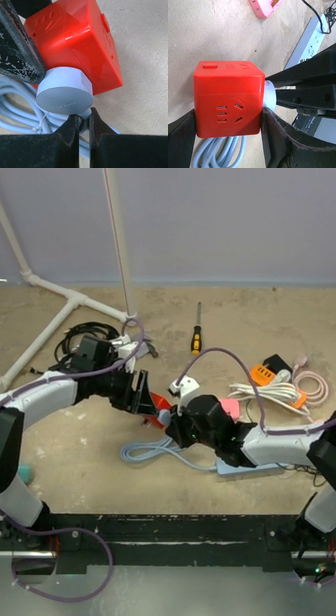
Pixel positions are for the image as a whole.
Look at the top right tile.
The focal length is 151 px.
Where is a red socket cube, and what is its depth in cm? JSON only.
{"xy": [229, 100], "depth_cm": 12.2}
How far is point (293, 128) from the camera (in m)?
0.094
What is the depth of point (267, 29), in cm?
26.9
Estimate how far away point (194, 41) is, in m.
0.189
